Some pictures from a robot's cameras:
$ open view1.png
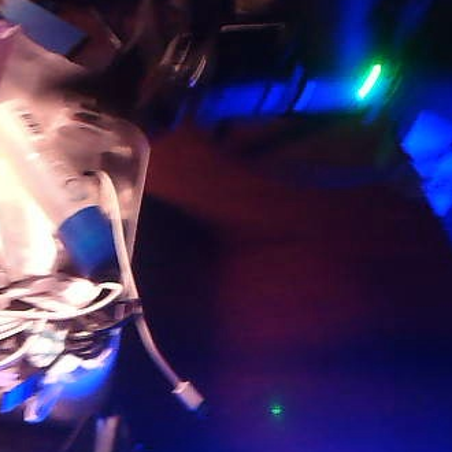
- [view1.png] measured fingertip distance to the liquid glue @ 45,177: 37 centimeters
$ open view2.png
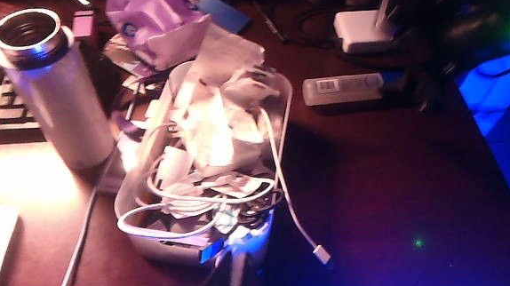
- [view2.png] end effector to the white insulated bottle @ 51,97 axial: 28 centimeters
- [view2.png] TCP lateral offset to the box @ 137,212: 13 centimeters left
